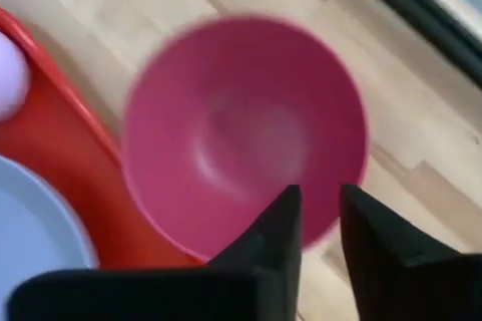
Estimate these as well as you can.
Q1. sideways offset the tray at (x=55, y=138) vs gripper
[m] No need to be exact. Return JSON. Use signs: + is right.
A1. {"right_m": -0.21}

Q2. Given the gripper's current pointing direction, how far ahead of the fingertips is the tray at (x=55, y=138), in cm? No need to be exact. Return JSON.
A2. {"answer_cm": 16}

